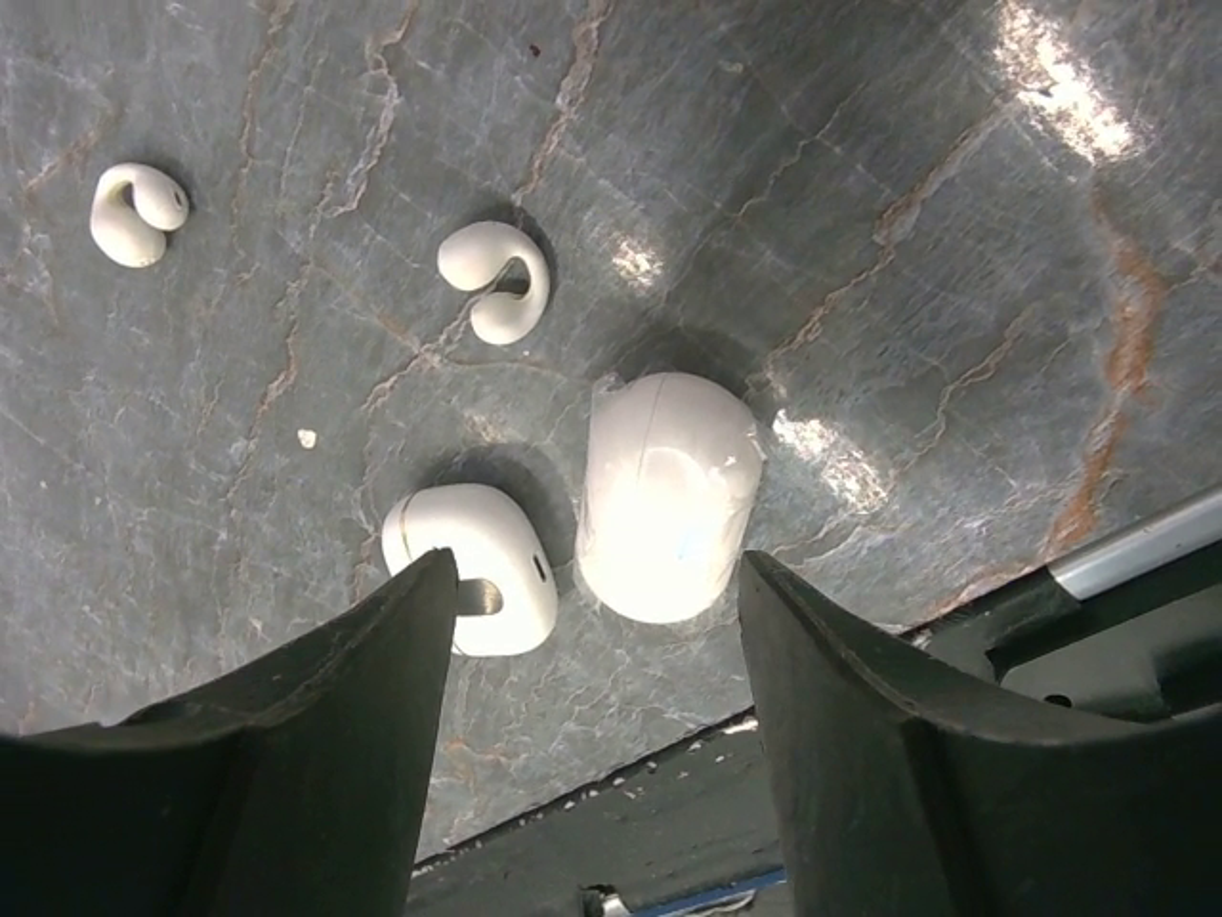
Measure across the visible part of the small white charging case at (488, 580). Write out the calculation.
Actual size ≈ 5.4 cm
Endpoints: (416, 493), (540, 643)
Apparent size = sqrt((540 - 416)^2 + (643 - 493)^2) = 195 px
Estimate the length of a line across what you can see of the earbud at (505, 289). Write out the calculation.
Actual size ≈ 2.7 cm
Endpoints: (469, 226), (530, 330)
Apparent size = sqrt((530 - 469)^2 + (330 - 226)^2) = 121 px
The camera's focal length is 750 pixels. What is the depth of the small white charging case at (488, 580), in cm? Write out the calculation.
Distance = focal length * actual size / apparent size = 750 * 5.4 / 195 = 20.8 cm
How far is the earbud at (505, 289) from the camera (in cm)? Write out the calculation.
Distance = focal length * actual size / apparent size = 750 * 2.7 / 121 = 16.7 cm
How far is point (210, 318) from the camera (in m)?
0.214
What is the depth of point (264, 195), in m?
0.188
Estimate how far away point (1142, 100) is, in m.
0.125
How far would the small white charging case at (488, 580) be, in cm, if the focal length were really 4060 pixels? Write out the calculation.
Distance = focal length * actual size / apparent size = 4060 * 5.4 / 195 = 112.4 cm
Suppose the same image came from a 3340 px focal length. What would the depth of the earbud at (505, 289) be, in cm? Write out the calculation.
Distance = focal length * actual size / apparent size = 3340 * 2.7 / 121 = 74.5 cm
